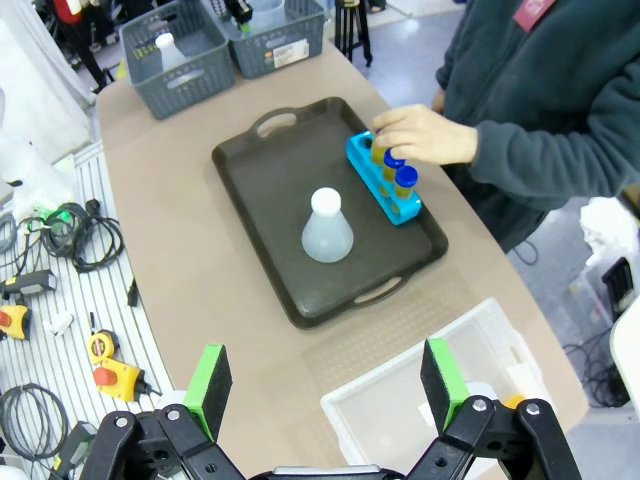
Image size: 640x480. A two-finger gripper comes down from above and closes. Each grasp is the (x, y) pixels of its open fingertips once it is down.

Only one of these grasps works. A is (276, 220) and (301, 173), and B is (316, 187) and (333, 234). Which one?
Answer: B

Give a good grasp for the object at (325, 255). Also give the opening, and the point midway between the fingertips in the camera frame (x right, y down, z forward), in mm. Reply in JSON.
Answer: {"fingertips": [[298, 219], [352, 198]], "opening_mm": 81, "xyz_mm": [7, -52, 499]}

